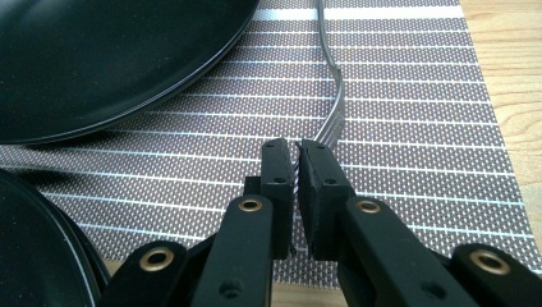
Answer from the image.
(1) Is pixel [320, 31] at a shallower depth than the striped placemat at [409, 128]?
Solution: no
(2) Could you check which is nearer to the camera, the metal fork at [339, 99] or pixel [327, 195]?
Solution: pixel [327, 195]
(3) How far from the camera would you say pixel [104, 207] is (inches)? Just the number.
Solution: 5.0
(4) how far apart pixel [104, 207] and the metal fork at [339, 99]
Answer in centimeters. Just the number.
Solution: 12.5
